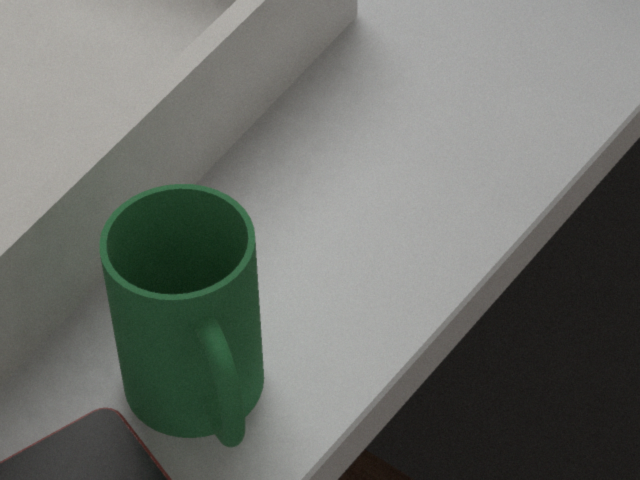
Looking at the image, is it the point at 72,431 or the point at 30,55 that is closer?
the point at 72,431

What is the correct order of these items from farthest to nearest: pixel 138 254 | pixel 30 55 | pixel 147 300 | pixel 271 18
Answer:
pixel 30 55 → pixel 271 18 → pixel 138 254 → pixel 147 300

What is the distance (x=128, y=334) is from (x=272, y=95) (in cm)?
23.0

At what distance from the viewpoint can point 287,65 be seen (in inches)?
33.58

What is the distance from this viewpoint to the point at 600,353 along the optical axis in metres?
1.327

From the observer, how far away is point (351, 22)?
2.958 feet

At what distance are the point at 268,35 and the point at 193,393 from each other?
0.736 feet

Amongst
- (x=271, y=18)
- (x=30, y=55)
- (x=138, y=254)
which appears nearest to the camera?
(x=138, y=254)

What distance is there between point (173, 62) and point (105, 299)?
0.122m

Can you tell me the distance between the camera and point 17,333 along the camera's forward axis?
2.370 feet

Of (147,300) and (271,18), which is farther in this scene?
(271,18)

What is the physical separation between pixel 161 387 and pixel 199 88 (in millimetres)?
171

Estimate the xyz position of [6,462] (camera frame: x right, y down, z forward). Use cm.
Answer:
(-14.0, 9.9, 69.0)

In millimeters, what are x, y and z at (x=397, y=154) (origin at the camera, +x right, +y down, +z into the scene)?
(42, -46, 829)

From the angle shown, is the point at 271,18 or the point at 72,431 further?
the point at 271,18

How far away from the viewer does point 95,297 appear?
2.508 ft

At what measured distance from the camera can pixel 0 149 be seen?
0.830 m

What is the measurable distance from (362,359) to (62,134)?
0.221m

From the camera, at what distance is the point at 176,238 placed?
70.0 centimetres

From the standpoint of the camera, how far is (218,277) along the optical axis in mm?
716

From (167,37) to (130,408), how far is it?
0.259 meters

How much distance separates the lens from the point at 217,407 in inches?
26.95

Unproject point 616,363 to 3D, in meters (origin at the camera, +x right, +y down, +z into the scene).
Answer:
(0.254, 0.106, 1.321)
